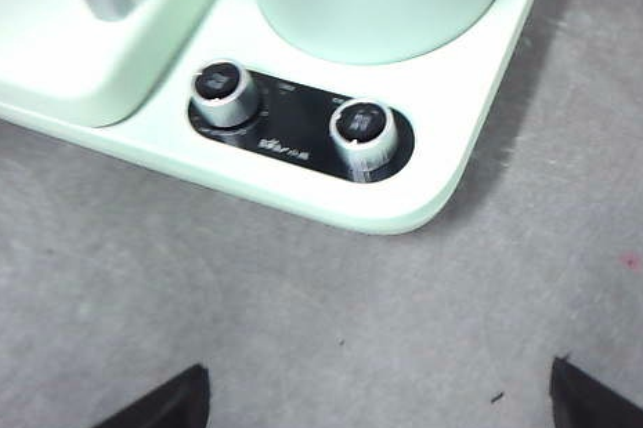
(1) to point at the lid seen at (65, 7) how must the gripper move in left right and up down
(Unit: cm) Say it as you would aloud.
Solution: left: eighteen centimetres, then up: six centimetres
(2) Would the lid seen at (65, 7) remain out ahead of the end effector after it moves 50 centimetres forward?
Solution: no
